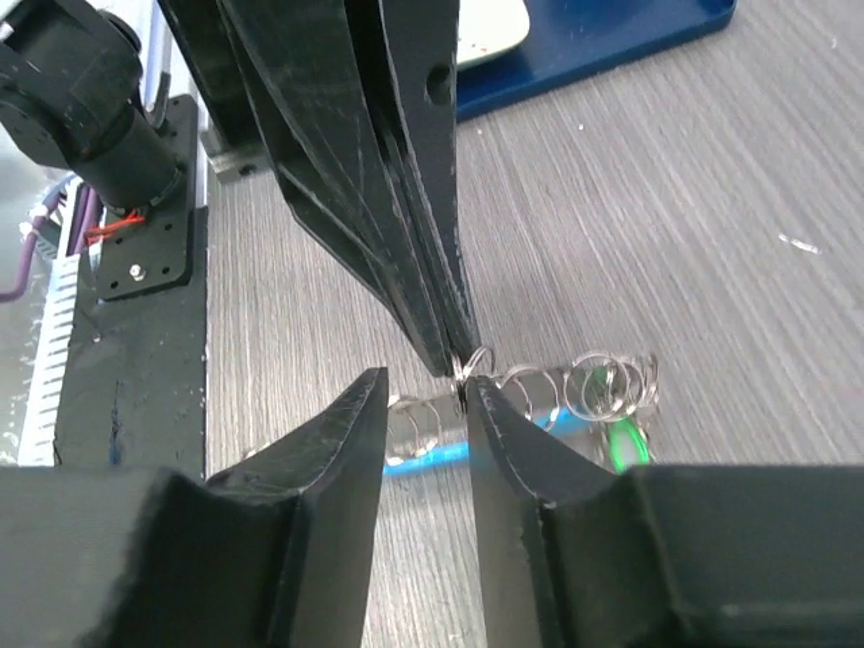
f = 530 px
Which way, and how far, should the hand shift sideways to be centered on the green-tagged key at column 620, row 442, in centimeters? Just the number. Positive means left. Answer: -9.9
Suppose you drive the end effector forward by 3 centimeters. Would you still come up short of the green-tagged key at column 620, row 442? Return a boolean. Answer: True
